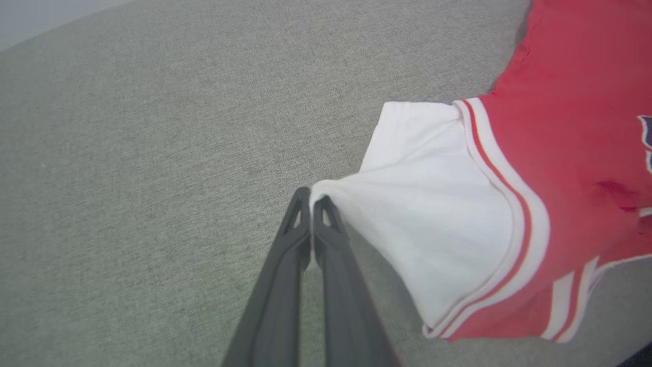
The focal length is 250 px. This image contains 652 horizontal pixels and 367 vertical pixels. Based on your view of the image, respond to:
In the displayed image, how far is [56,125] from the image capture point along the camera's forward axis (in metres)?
0.196

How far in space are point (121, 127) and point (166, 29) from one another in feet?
0.419

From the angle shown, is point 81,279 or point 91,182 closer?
point 81,279

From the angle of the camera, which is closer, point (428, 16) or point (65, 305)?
point (65, 305)

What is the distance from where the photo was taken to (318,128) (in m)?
0.175

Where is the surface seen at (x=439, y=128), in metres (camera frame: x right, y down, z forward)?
(0.075, -0.031, 0.162)

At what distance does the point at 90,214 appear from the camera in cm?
15.7

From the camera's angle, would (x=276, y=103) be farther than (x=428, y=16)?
No

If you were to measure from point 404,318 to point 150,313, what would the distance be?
13.8cm

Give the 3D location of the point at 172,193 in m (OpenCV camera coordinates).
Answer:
(-0.099, 0.012, 0.159)

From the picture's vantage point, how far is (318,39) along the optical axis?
0.217m

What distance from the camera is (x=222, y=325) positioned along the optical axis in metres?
0.131

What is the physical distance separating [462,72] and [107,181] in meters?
0.270

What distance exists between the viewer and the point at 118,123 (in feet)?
0.620

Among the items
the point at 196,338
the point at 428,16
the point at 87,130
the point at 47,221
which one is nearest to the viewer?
the point at 196,338

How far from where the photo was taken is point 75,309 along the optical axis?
13.4cm

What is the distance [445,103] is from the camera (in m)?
0.178

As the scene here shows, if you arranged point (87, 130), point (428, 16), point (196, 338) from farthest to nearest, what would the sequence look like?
point (428, 16), point (87, 130), point (196, 338)

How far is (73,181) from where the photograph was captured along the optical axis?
0.169m

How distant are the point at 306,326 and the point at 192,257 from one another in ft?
0.249

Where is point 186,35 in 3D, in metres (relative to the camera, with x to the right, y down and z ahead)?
(-0.135, -0.137, 0.237)

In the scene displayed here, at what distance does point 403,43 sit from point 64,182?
0.279m
